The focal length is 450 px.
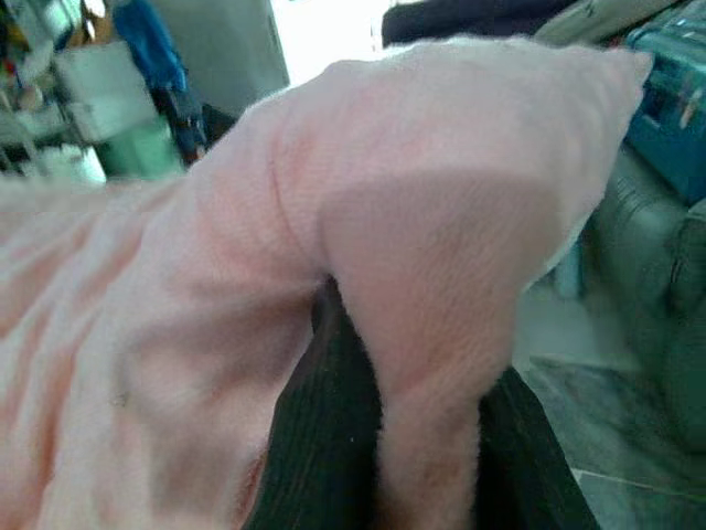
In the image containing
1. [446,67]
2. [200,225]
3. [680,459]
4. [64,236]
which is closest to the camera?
[446,67]

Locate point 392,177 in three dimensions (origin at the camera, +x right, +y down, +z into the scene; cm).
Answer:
(0.6, -1.3, 6.7)

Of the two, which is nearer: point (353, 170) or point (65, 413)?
point (353, 170)

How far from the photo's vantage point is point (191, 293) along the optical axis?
98 mm

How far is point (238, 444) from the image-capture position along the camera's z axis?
0.300 ft

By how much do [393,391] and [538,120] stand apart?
49 millimetres

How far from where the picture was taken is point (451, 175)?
0.063 meters

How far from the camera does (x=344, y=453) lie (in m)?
0.053

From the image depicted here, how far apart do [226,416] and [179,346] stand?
1.8cm

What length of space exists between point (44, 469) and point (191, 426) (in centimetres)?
5.1

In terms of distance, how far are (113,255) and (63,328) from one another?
29 millimetres

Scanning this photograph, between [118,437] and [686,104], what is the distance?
1124mm

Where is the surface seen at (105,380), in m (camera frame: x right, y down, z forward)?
(-0.056, 0.027, 0.102)

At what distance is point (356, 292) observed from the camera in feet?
0.219

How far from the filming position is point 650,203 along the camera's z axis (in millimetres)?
949

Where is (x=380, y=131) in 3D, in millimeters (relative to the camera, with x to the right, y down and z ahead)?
(5, -21, 73)

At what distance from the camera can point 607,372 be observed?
114.2 cm

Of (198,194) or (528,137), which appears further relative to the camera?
(198,194)

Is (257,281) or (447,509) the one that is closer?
(447,509)

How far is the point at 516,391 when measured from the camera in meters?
0.063

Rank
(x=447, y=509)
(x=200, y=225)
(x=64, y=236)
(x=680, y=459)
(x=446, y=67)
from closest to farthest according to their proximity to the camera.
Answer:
(x=447, y=509) < (x=446, y=67) < (x=200, y=225) < (x=64, y=236) < (x=680, y=459)

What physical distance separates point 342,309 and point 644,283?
104.1 centimetres

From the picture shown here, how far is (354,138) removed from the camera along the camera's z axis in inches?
3.00
